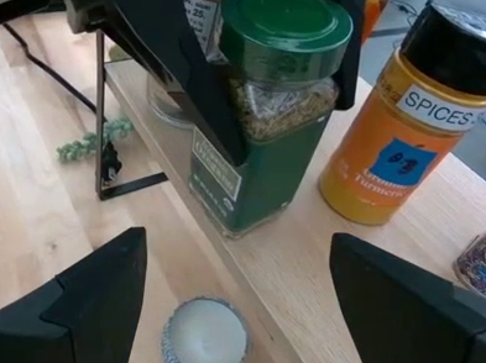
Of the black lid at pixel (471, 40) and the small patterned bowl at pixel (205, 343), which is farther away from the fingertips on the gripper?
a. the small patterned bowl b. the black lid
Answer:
a
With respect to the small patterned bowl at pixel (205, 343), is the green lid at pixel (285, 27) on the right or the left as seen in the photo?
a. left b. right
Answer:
b
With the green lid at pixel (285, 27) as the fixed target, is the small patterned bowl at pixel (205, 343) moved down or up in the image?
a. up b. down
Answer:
a
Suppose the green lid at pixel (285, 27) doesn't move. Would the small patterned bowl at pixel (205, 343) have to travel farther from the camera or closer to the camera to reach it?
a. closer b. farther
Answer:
a
